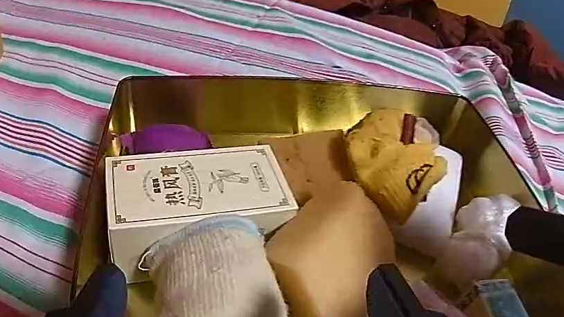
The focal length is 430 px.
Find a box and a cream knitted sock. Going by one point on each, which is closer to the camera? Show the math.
Box: pixel (152, 193), depth ≈ 20.4 cm
Cream knitted sock: pixel (222, 309), depth ≈ 15.0 cm
Comparison: 15.0 < 20.4
Closer to the camera: cream knitted sock
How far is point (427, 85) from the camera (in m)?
0.410
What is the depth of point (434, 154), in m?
0.246
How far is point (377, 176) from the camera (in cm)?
23.8
